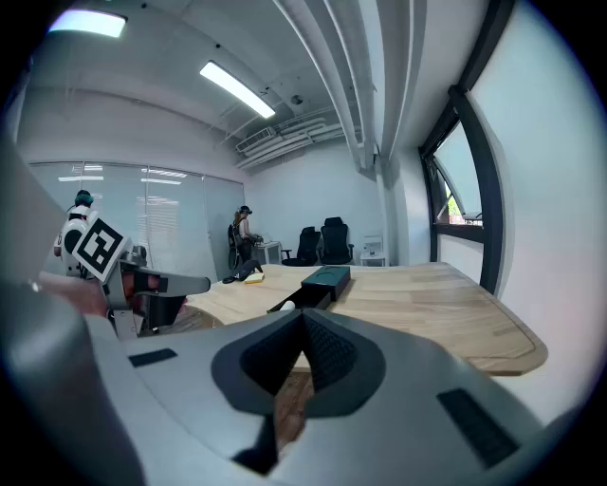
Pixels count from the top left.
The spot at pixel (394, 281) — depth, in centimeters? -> about 58.7 centimeters
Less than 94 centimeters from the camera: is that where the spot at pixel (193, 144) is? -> no
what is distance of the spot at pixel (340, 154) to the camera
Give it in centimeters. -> about 260.4 centimeters
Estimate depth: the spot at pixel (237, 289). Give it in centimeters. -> about 73.5 centimeters
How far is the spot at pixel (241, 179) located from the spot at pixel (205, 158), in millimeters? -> about 1075 millimeters
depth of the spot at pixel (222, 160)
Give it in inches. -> about 111.7 inches
